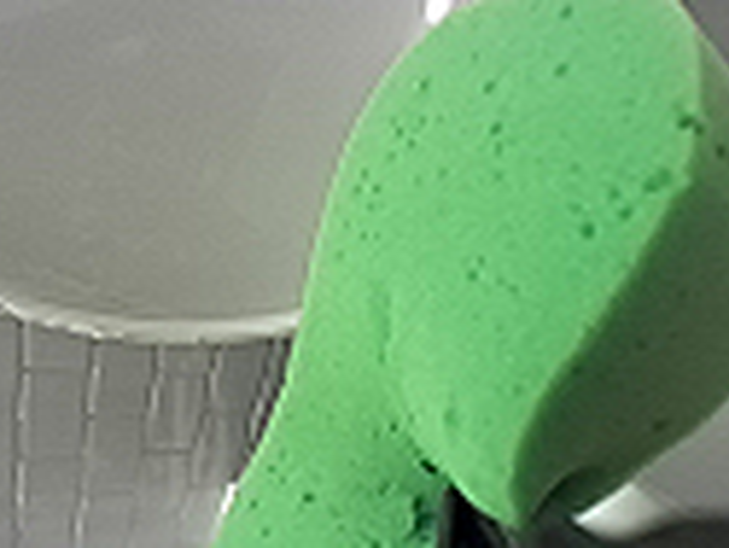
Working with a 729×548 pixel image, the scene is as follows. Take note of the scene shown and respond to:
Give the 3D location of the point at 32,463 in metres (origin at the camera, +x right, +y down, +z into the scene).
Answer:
(-0.475, 0.272, 0.752)

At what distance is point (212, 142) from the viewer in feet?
1.159

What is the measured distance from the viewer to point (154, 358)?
0.737m

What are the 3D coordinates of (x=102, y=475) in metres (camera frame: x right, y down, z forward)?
(-0.404, 0.312, 0.806)

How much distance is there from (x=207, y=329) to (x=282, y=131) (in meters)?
0.166

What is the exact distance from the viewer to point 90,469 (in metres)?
0.793

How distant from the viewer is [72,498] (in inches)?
31.81

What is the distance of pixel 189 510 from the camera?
907 millimetres

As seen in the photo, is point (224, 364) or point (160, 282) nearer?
point (160, 282)

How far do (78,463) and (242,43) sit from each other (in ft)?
2.266

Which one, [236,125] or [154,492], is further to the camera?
[154,492]

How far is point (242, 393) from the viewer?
0.820m

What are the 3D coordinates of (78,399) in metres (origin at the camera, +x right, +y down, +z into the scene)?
(-0.396, 0.175, 0.729)

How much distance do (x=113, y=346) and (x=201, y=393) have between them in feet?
0.510

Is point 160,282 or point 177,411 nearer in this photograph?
point 160,282

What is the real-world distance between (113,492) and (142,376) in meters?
0.235

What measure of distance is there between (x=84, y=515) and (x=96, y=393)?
0.251 m

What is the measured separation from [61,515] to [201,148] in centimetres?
75.2

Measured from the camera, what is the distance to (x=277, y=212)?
0.404 metres

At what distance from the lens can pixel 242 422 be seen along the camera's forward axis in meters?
0.851

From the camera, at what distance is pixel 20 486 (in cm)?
76.5
